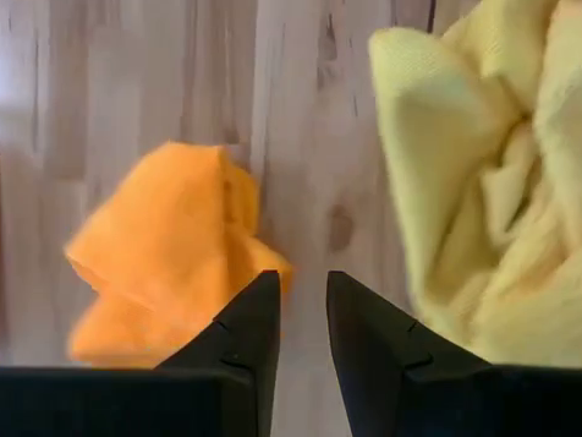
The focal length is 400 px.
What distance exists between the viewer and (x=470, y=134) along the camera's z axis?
16.8cm

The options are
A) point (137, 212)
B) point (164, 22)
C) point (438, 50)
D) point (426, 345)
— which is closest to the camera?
point (426, 345)

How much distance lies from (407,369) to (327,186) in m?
0.220

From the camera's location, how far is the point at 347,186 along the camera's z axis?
273mm

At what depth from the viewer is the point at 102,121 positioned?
0.297m

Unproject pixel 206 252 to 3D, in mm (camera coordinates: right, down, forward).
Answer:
(-53, 21, 243)

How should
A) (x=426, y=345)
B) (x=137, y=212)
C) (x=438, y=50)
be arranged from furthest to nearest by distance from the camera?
1. (x=137, y=212)
2. (x=438, y=50)
3. (x=426, y=345)

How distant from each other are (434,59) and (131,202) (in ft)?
0.646

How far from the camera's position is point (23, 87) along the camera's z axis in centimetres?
30.5

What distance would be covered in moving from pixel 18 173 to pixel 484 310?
0.341 metres

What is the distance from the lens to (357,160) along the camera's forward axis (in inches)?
10.68

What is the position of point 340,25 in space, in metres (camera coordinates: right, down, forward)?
(0.033, -0.130, 0.269)

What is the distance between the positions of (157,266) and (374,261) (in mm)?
143

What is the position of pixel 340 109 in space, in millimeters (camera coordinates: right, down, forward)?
(33, -74, 271)

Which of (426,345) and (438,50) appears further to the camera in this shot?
(438,50)

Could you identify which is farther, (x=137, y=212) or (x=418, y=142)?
(x=137, y=212)

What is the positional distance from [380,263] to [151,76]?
0.214m

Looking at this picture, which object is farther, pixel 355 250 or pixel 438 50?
pixel 355 250

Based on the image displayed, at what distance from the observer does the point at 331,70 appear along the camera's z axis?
271mm

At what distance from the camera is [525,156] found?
0.170 metres

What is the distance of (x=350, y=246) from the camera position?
10.81 inches

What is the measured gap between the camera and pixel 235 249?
0.831 feet
